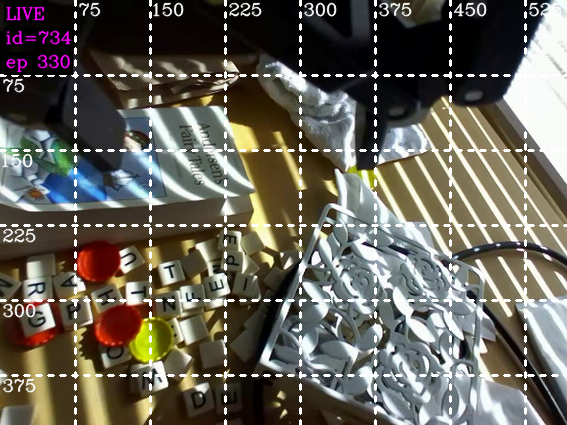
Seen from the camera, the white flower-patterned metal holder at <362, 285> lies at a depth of 34.6 cm.
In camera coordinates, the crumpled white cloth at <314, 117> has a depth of 47.2 cm.
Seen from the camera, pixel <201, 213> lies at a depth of 38.1 cm.
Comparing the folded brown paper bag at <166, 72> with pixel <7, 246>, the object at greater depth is the folded brown paper bag at <166, 72>.
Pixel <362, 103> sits 11.0 cm from the camera.
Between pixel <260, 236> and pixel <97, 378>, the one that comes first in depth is pixel <97, 378>.
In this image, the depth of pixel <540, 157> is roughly 52.8 cm.
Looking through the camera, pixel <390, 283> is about 35.9 cm away.
